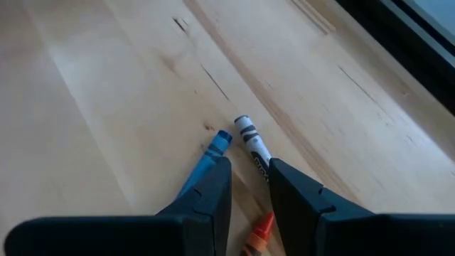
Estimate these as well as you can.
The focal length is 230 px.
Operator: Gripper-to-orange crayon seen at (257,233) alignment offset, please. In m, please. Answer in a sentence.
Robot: Translate 0.002 meters to the right and 0.027 meters down.
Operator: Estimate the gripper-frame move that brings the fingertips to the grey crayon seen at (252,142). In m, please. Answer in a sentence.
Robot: It's 0.000 meters to the left, 0.007 meters up and 0.014 meters forward.
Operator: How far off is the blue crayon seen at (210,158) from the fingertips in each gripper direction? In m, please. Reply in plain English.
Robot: Should be 0.021 meters to the left, 0.001 meters up and 0.007 meters forward.
